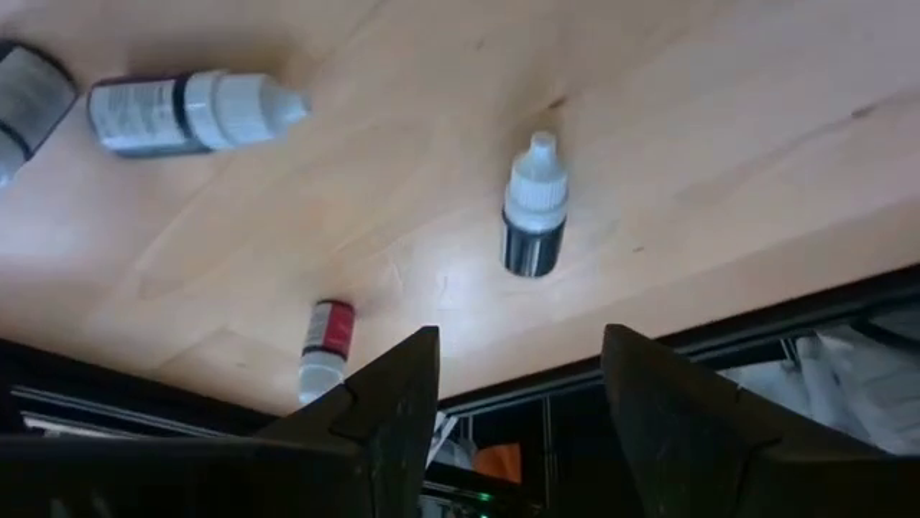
<question>Reading the camera's view from left to right, is the gripper reached after the white cap at (240, 108)?</question>
<answer>yes</answer>
<question>Is the white cap at (240, 108) inside a full-height crop that spans from the image's left edge to the gripper?</question>
<answer>yes</answer>
